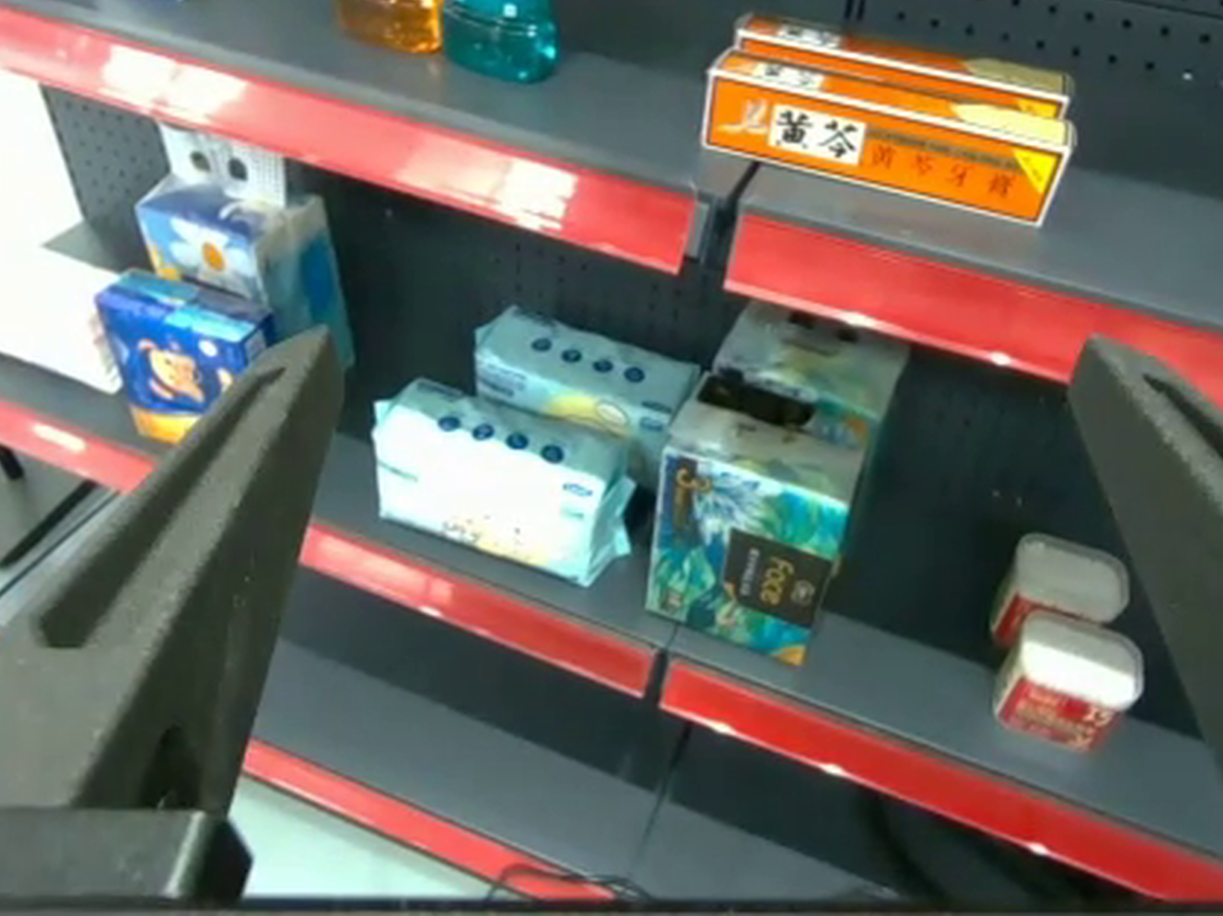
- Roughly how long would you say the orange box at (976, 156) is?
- ~18.1 cm
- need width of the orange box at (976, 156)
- ~5.2 cm
